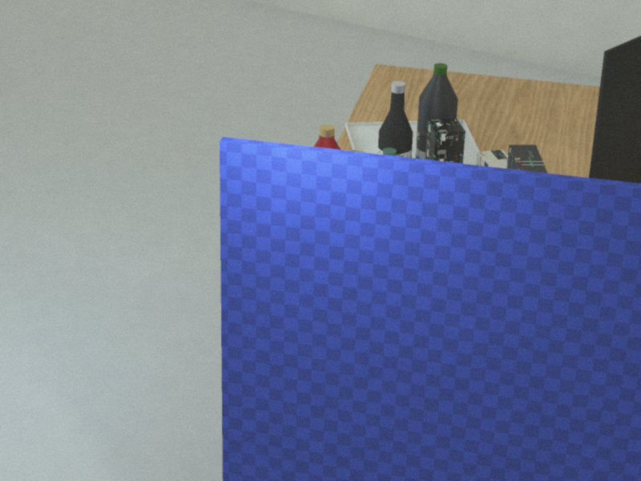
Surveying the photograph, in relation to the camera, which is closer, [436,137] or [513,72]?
[436,137]

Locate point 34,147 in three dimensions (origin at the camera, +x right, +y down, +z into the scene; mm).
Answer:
(-1006, -328, 5180)

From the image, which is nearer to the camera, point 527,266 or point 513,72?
point 527,266

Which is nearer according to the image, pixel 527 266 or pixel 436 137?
pixel 527 266

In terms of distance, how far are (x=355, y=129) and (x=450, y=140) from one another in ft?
1.699

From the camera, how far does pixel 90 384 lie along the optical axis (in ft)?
12.767

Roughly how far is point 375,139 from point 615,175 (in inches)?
27.58

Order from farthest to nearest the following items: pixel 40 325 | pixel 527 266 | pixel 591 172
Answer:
pixel 40 325 → pixel 591 172 → pixel 527 266

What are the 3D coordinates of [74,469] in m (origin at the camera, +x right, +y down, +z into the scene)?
(-0.596, 0.554, 3.570)

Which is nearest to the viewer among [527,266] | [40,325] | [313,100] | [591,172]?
[527,266]

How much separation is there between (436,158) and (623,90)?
43.6 cm

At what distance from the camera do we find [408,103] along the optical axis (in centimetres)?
387.5

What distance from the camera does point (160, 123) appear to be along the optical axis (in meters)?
5.388

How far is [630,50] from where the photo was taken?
3.037m

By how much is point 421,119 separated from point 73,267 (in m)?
1.528

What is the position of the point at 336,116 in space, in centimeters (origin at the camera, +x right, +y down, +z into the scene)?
(6.1, -46.0, 547.8)

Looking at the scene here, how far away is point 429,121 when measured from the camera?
3.271 metres

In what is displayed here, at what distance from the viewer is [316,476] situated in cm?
283.8

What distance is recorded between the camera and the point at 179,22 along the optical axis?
631.8cm

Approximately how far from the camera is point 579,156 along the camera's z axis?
11.831ft

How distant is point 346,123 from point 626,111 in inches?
32.90

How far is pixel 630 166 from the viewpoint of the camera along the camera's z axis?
3215 millimetres
